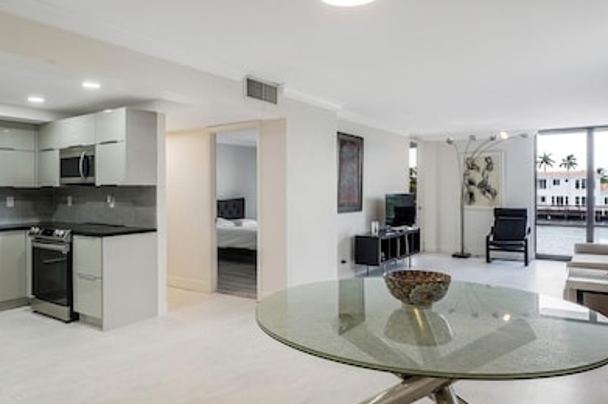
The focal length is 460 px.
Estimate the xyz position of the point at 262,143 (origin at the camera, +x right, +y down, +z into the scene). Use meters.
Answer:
(-0.46, -0.63, 4.99)

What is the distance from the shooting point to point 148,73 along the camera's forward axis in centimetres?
327

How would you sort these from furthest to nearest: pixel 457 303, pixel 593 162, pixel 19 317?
pixel 593 162 > pixel 19 317 > pixel 457 303

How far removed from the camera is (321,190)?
5438mm

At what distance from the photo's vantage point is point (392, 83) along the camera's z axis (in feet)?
15.1

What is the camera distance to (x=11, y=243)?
4.70m

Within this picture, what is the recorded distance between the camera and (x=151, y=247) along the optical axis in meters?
4.44

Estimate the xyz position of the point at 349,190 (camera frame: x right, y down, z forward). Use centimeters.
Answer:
(63, -17, 663)

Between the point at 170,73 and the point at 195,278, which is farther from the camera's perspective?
the point at 195,278

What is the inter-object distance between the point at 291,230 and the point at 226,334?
54.9 inches

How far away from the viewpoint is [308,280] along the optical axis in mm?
5264

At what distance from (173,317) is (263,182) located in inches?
66.0

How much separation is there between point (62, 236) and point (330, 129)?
10.2 feet

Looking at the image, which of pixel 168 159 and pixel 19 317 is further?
pixel 168 159

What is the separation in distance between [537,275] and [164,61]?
5.96m

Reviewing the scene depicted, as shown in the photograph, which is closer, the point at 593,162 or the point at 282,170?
the point at 282,170

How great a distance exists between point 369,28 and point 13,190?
4.52m

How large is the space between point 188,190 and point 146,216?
1196mm

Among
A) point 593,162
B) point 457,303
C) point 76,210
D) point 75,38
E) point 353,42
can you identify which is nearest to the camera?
point 457,303

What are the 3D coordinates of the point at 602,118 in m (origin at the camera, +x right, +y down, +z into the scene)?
(4.42, -1.24, 7.03)

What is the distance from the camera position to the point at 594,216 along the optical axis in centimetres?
810

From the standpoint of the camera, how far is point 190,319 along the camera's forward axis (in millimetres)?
4427

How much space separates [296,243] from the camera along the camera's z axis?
5.03 m
